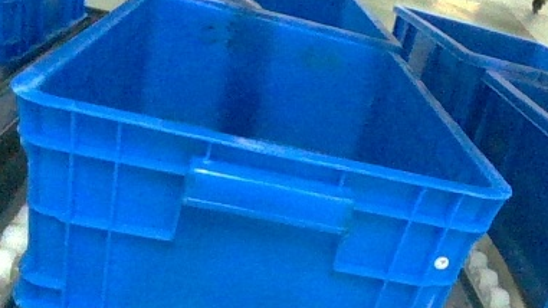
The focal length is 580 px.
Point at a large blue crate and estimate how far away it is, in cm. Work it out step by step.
Location: (246, 174)
Edges: (23, 141), (496, 212)
Apparent size = √((496 − 23)² + (212 − 141)²) = 478 px
Physical size ≈ 29.6 cm
Distance from the camera = focal length × physical size ÷ apparent size = 580 × 29.6 ÷ 478 = 35.9 cm
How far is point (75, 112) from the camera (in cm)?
32.5
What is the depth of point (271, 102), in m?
0.759
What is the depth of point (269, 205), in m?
0.348
